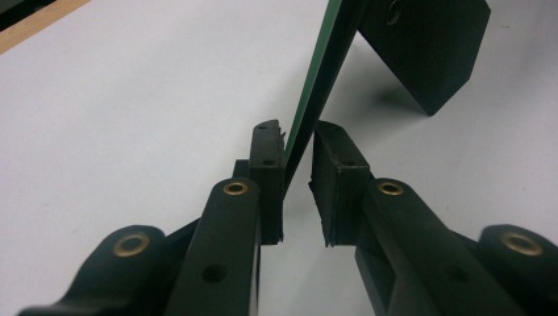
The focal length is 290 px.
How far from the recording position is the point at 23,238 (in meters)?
0.162

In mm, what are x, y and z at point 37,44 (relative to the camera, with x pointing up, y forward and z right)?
(109, 272, -231)

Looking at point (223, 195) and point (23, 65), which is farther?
point (23, 65)

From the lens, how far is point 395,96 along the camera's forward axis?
195mm

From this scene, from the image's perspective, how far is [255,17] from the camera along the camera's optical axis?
26.2 centimetres

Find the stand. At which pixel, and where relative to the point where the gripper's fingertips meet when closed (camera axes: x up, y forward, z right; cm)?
(427, 45), offset (5.5, 4.3, 7.4)

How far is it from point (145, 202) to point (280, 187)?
117 millimetres

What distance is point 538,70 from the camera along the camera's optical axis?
196mm

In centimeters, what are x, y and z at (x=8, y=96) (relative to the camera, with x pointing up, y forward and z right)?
(5.1, 23.3, -22.2)

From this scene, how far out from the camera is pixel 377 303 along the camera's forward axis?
6.9cm

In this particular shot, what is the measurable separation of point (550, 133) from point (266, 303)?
0.620 feet

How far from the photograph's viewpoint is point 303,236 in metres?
0.149

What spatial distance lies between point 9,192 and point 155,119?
0.100 m

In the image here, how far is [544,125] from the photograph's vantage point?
17.1 centimetres

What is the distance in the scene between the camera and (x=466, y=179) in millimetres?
157

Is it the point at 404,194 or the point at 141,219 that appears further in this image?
the point at 141,219

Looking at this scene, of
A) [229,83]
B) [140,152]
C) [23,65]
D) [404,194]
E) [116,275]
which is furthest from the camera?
[23,65]
